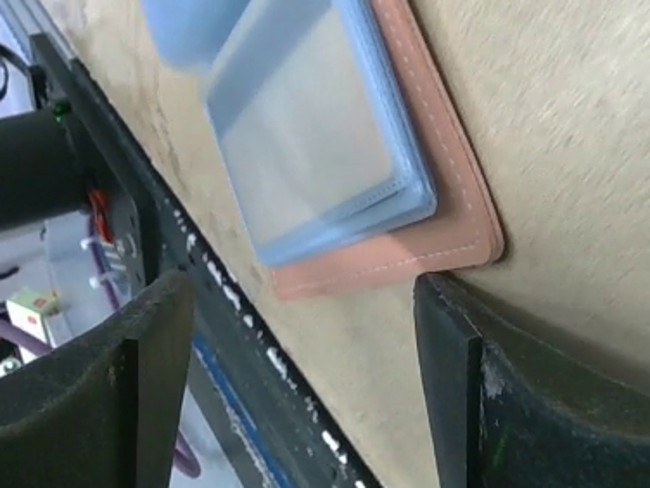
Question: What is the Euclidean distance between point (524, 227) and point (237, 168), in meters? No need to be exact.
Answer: About 0.10 meters

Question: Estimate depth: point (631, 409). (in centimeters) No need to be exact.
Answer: About 7 centimeters

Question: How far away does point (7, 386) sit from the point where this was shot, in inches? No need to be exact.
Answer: About 3 inches

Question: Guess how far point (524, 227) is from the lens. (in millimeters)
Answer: About 122 millimeters

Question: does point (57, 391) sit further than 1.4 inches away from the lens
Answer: Yes

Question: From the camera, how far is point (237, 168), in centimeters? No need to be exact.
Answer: About 20 centimeters

